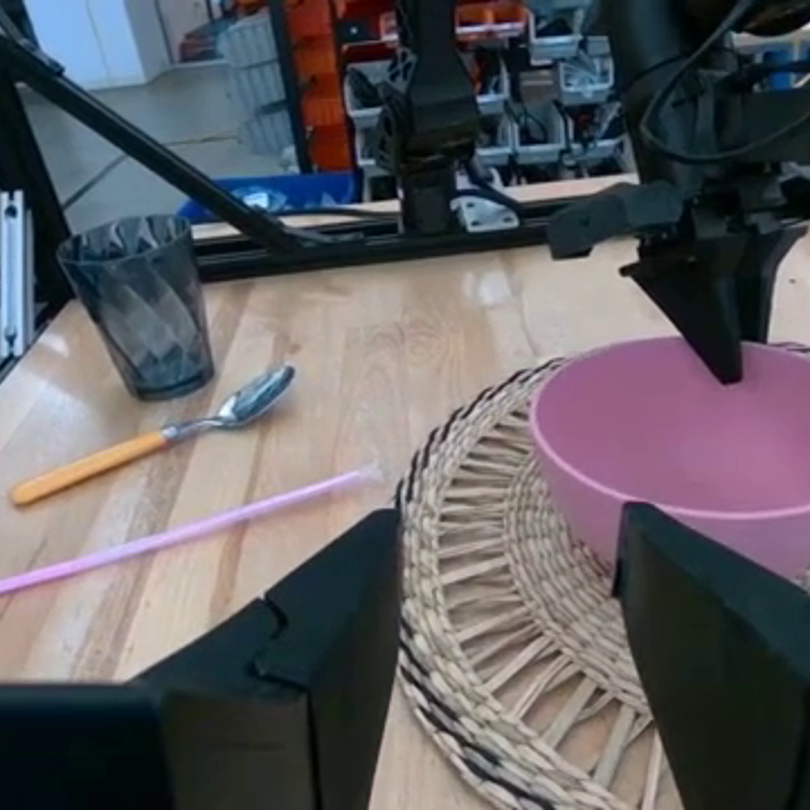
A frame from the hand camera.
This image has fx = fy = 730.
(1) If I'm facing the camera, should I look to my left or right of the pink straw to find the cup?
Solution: right
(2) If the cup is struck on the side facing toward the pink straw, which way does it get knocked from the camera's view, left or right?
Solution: left
